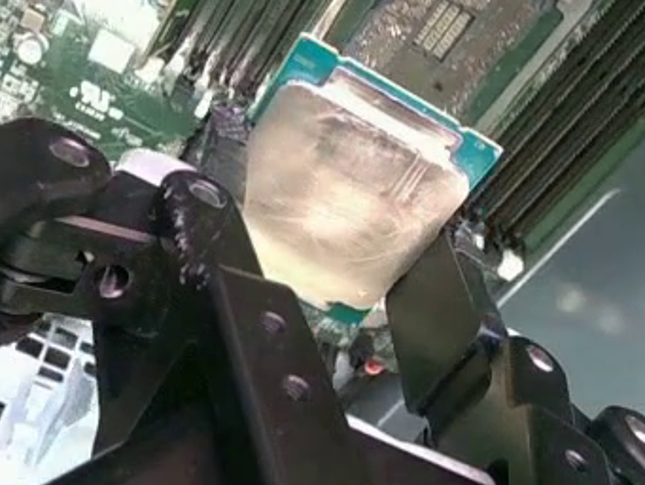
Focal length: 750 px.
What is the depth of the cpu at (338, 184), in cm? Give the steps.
Actual size ~ 4.2 cm
Endpoints: (249, 131), (430, 239)
Apparent size = sqrt((430 - 249)**2 + (239 - 131)**2) = 211 px
Distance from the camera = focal length * actual size / apparent size = 750 * 4.2 / 211 = 14.9 cm
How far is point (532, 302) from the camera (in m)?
0.302
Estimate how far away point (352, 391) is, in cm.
38.0
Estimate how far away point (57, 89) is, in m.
0.275
